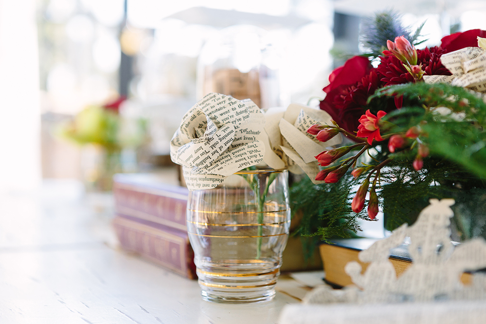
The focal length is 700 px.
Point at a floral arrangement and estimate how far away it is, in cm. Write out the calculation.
Location: (103, 140)
Endpoints: (97, 189), (109, 101)
Span in pixels = sqrt((109 - 97)**2 + (189 - 101)**2) = 89 px
Real span ~ 15.7 cm
Depth = focal length * real span / span in pixels = 700 * 15.7 / 89 = 123.5 cm
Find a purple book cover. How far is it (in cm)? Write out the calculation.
Location: (156, 244)
Endpoints: (113, 221), (195, 266)
Span in pixels = sqrt((195 - 113)**2 + (266 - 221)**2) = 94 px
Real span ~ 9.0 cm
Depth = focal length * real span / span in pixels = 700 * 9.0 / 94 = 67.0 cm
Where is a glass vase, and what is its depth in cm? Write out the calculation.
Location: (240, 236)
Endpoints: (226, 301), (254, 171)
Span in pixels = sqrt((254 - 226)**2 + (301 - 171)**2) = 133 px
Real span ~ 10.1 cm
Depth = focal length * real span / span in pixels = 700 * 10.1 / 133 = 53.2 cm
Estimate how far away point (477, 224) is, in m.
0.493
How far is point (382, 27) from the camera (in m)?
0.583
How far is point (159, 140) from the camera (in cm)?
164.5
